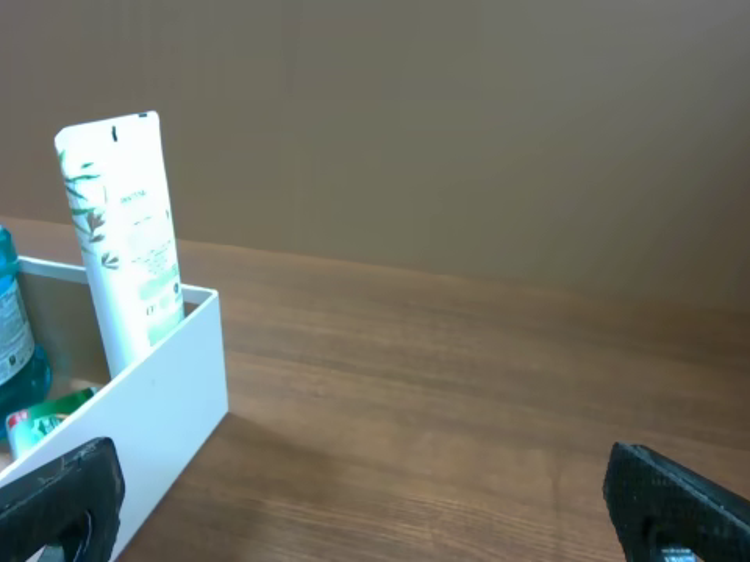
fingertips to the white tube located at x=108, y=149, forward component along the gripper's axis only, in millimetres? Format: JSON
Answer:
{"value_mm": 188}
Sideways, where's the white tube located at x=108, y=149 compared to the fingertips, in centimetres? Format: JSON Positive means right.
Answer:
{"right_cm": -13.7}
